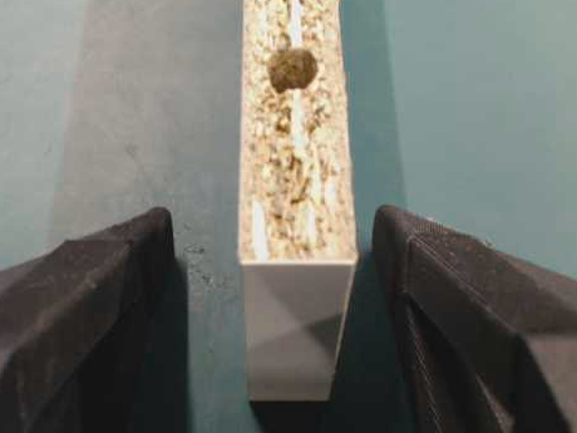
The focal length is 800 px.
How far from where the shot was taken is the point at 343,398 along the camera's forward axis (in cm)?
16.7

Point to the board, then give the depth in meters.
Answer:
(296, 163), 0.121 meters

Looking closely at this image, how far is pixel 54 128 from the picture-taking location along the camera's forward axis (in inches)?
7.92

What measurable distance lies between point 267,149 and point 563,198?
0.10 metres

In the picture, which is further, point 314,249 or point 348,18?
point 348,18

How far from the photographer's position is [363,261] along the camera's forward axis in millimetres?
184

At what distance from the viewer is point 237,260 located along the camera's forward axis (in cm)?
18.3

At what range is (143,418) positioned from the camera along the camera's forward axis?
0.16 m

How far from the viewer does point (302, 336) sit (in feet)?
0.44

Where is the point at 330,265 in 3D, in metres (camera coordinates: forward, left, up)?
(0.113, -0.006, -0.007)

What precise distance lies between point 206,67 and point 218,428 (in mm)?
97

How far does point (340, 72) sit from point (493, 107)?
0.09 m

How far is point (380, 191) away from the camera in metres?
0.19

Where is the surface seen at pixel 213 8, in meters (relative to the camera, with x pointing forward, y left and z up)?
(0.224, 0.021, 0.059)

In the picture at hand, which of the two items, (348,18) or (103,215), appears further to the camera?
(348,18)

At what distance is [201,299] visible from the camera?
0.584 ft

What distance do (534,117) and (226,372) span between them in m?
0.10
